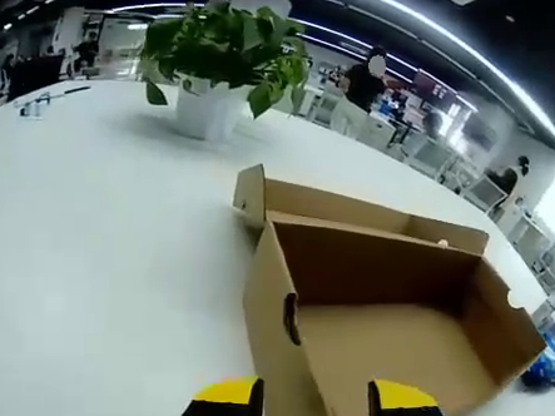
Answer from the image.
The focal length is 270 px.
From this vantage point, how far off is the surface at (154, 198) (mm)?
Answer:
Approx. 312 mm
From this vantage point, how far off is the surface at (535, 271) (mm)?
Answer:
Approx. 2434 mm
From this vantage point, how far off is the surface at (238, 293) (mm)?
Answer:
Approx. 228 mm
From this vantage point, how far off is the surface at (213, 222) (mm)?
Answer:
Approx. 307 mm
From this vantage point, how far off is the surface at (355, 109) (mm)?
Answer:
Approx. 2575 mm
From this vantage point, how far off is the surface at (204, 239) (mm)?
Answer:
Approx. 276 mm
